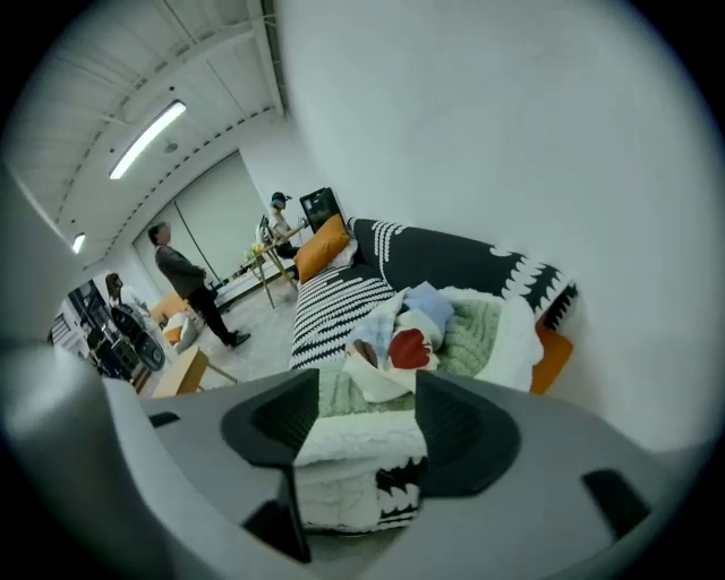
[INFO] camera distance pixel <368, 153> minus pixel <446, 210>: 21.9 centimeters.
